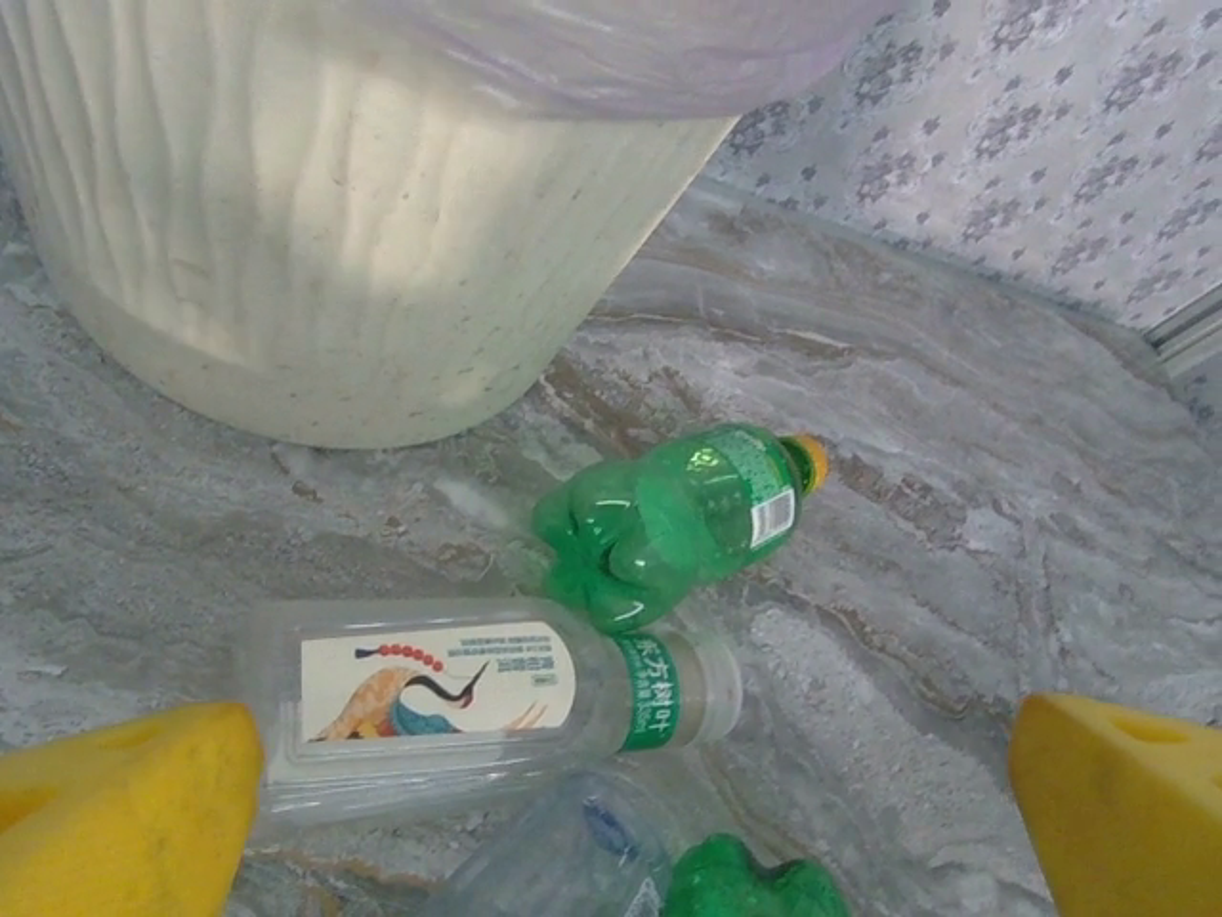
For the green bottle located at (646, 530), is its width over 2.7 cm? yep
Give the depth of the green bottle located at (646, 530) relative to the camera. approx. 0.261 m
